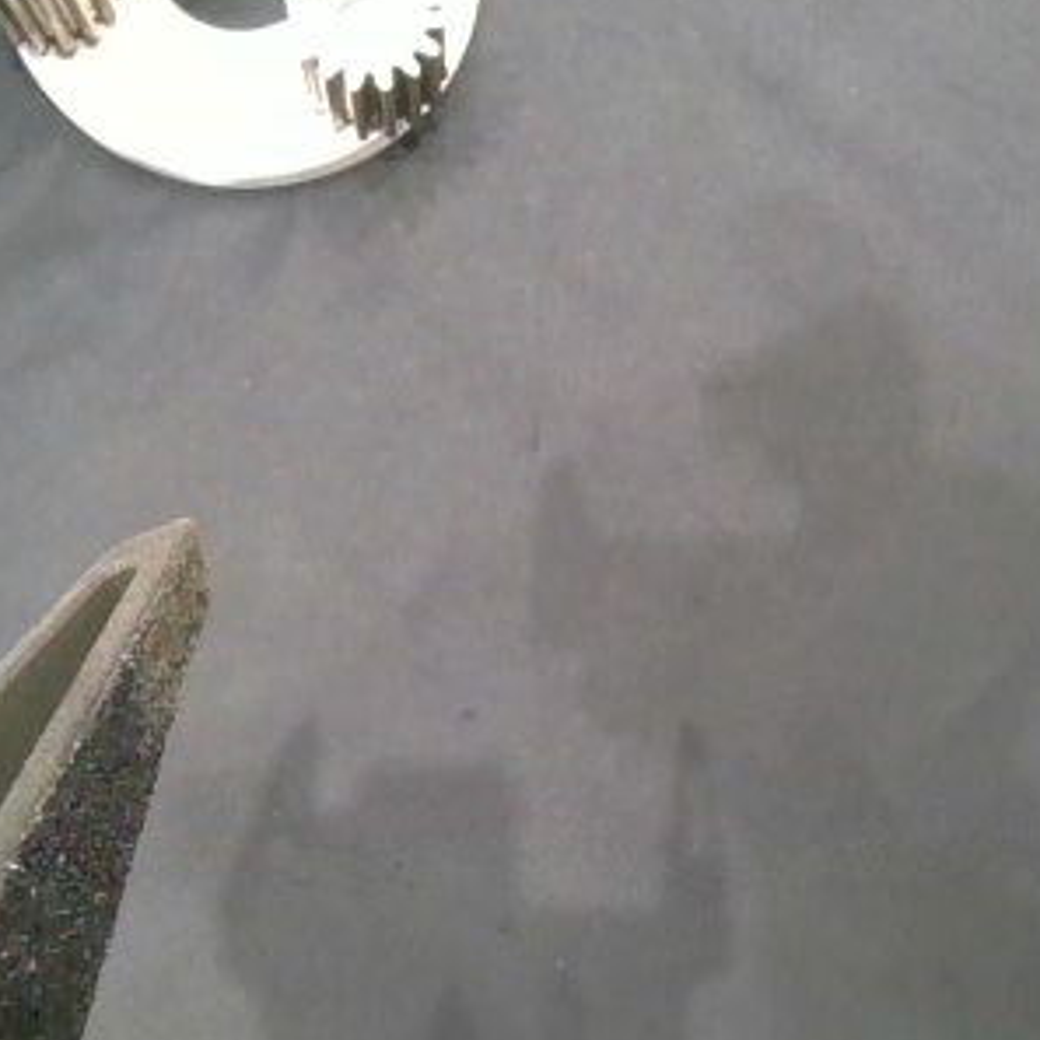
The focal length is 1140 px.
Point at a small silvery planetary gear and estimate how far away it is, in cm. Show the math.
Location: (180, 85)
Opposite edges: (36, 82), (449, 82)
Size in pixels = 449 - 36 = 413 px
True size ≈ 11.7 cm
Depth = focal length · true size / size in pixels = 1140 · 11.7 / 413 = 32.3 cm
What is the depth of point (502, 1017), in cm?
30.2
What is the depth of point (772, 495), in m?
0.326
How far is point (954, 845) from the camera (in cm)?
31.7
